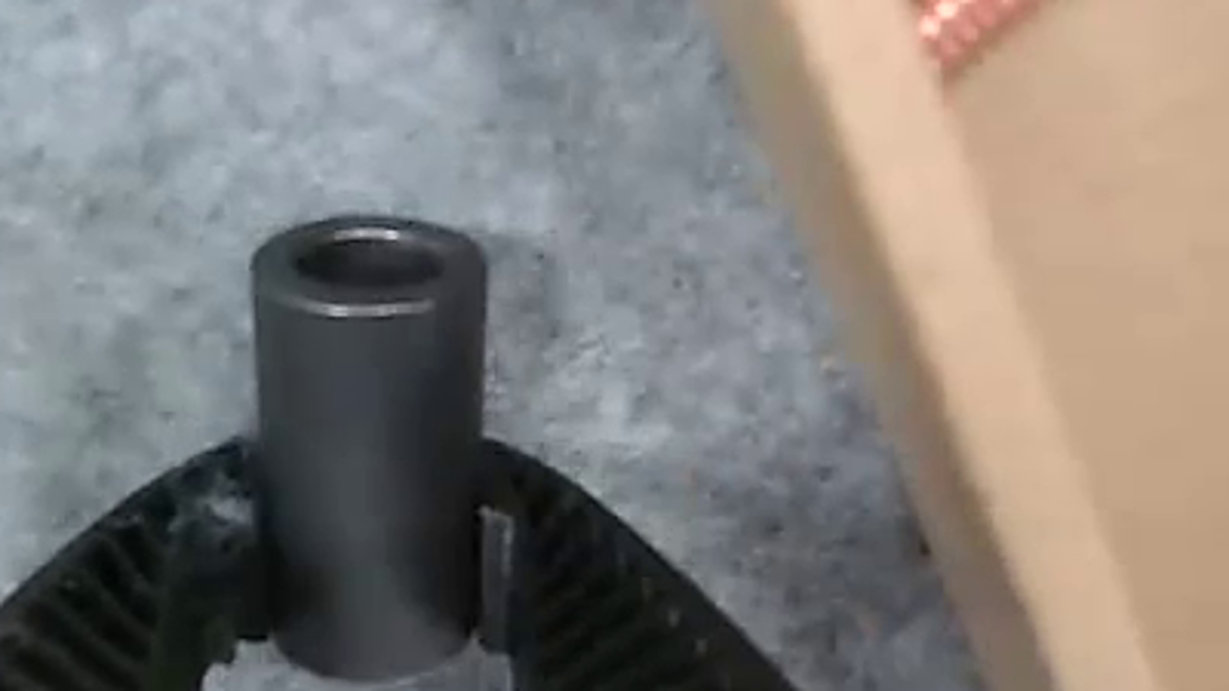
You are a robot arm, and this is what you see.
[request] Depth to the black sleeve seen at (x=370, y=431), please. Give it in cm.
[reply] 10.5 centimetres
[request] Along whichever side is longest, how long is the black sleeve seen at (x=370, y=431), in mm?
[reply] 39 millimetres
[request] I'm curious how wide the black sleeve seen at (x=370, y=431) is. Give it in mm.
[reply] 19 millimetres
